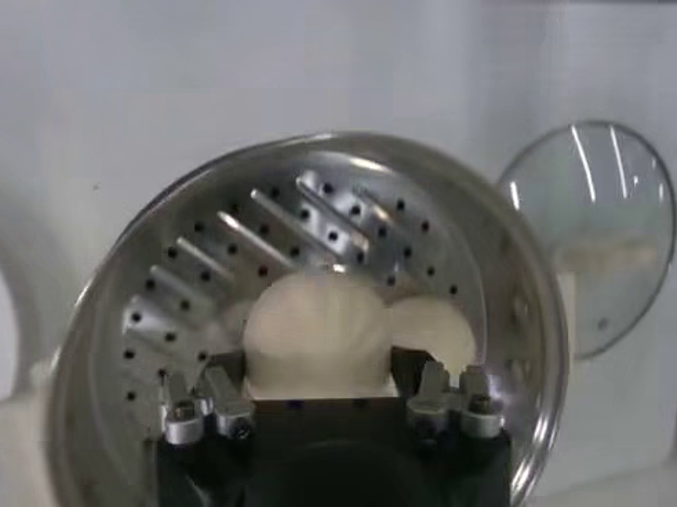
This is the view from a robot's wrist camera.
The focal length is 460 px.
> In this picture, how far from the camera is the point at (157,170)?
about 39.9 centimetres
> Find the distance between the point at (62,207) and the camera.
about 37.8 centimetres
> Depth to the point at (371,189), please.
about 30.6 centimetres
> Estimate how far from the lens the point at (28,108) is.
about 35.7 centimetres
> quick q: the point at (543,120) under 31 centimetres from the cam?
nope
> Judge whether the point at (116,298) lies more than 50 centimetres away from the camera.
nope
